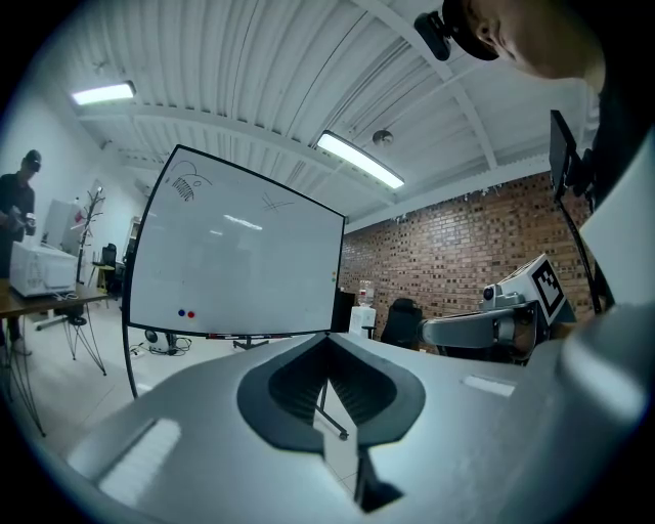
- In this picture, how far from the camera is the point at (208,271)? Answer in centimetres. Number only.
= 62.2
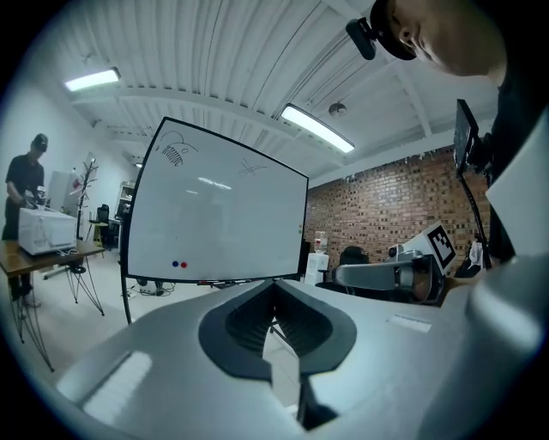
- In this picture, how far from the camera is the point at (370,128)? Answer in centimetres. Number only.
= 155.1
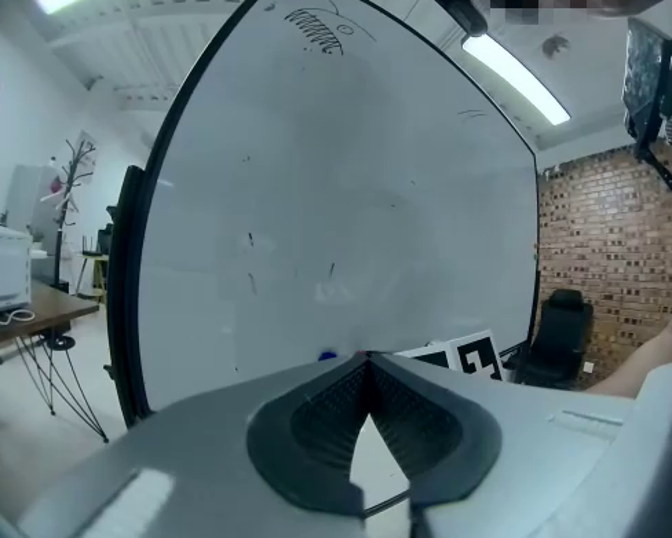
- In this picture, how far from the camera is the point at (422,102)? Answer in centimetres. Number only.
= 34.9
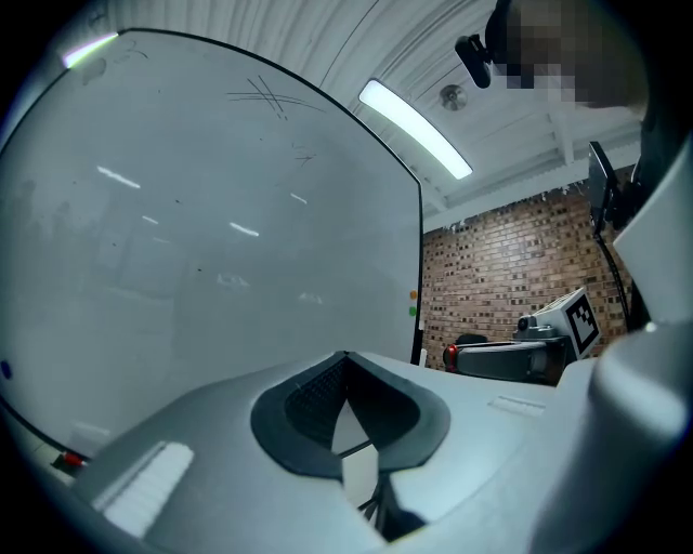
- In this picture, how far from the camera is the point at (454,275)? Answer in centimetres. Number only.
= 181.8
